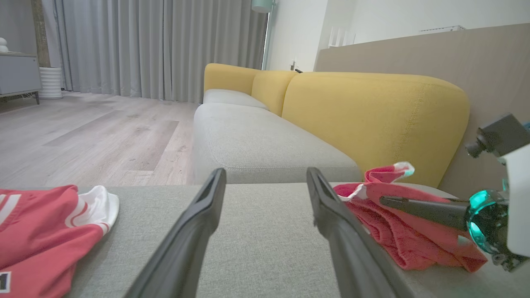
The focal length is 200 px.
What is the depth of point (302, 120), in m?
1.322
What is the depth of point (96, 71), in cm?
295.0
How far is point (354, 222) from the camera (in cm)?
7.1
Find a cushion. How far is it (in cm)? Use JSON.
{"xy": [249, 142], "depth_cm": 70.3}
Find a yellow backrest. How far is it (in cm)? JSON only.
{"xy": [389, 117], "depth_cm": 69.9}
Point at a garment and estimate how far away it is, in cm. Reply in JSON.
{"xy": [56, 222], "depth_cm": 18.9}
